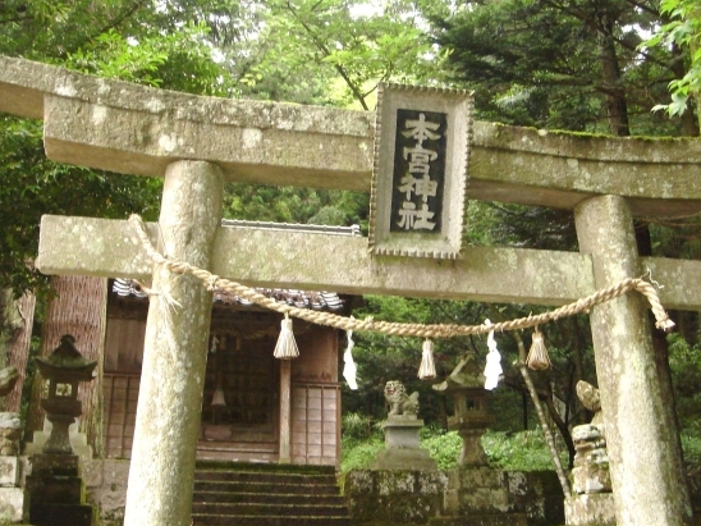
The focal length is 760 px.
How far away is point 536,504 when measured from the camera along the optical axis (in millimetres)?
10877

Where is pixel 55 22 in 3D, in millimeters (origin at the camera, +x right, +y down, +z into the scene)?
(-3595, -2931, 9130)

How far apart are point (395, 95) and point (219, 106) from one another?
1190 millimetres

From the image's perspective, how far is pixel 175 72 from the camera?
9.90 meters

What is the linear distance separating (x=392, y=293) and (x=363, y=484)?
6.90 m

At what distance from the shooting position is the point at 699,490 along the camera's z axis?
11.4 m

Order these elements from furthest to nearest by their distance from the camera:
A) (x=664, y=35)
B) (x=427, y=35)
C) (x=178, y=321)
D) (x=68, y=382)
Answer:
1. (x=427, y=35)
2. (x=68, y=382)
3. (x=664, y=35)
4. (x=178, y=321)

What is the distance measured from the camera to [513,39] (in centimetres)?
1189

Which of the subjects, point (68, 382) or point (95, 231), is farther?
point (68, 382)

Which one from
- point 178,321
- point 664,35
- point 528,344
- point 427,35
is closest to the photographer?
point 178,321

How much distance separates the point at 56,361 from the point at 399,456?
530cm

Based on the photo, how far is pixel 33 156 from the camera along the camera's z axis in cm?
831

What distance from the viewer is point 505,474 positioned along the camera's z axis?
10.9 m

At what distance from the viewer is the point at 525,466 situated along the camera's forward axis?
1463cm

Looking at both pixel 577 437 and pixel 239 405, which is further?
pixel 239 405

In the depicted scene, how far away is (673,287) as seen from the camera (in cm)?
557

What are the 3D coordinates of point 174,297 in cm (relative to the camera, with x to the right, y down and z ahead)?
(-110, 22, 472)

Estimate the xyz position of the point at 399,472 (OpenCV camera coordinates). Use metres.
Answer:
(0.73, 3.11, 11.28)

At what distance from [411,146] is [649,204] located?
2008 mm

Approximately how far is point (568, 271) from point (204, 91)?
6.43 metres

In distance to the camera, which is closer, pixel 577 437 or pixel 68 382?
pixel 577 437

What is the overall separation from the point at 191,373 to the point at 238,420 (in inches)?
517

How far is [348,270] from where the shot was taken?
201 inches
